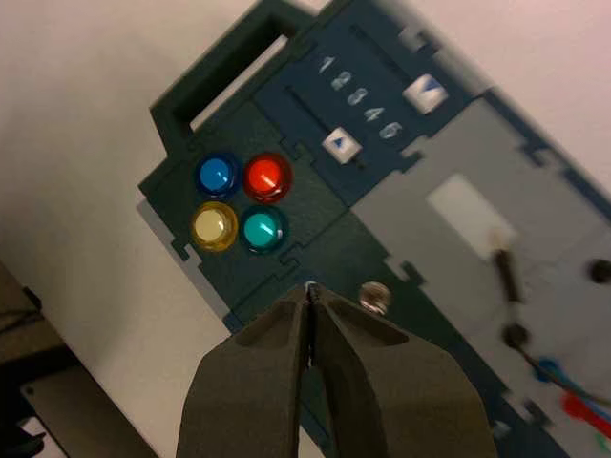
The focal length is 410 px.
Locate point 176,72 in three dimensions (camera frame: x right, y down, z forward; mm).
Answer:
(-120, -146, 369)

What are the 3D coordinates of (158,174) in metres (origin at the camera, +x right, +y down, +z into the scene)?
(-0.102, -0.038, 0.274)

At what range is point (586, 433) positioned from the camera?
22.0 centimetres

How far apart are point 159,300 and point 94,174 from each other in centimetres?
13.9

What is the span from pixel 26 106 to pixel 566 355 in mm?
500

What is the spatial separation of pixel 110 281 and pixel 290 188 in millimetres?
222

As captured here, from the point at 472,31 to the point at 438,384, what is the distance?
13.24 inches

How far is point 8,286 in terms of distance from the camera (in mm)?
391

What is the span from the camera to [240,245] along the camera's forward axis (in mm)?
259

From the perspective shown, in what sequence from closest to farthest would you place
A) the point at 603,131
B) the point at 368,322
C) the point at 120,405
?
1. the point at 368,322
2. the point at 603,131
3. the point at 120,405

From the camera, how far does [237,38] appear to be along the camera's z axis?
269 millimetres

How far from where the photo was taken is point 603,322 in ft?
0.727

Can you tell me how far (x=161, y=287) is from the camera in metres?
0.360

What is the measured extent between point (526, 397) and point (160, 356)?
283 millimetres

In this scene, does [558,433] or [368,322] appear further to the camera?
[558,433]

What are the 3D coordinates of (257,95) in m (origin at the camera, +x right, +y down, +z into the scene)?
(-0.032, -0.087, 0.263)

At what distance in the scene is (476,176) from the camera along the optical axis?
0.238 meters

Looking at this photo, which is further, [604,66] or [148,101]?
[148,101]

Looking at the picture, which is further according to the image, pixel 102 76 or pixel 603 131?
pixel 102 76

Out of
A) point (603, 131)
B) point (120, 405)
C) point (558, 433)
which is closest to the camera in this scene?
point (558, 433)

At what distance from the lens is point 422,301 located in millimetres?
238

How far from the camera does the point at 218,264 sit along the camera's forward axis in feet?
0.856

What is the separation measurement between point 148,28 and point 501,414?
0.418m
